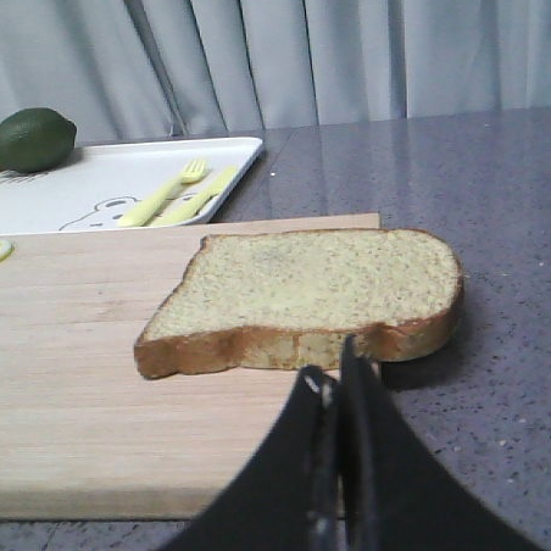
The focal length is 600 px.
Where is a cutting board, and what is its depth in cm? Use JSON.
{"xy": [54, 429], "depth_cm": 23.4}
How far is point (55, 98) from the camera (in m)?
0.78
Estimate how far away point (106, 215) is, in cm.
50.5
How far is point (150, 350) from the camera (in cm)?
25.4
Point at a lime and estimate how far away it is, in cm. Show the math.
Position in the image: (32, 142)
Opposite edges: (34, 109), (34, 171)
Size in the image = 171 − 109 = 62 px
True size ≈ 6.6 cm
Distance from the camera = focal length × true size / size in the image = 600 × 6.6 / 62 = 63.9 cm
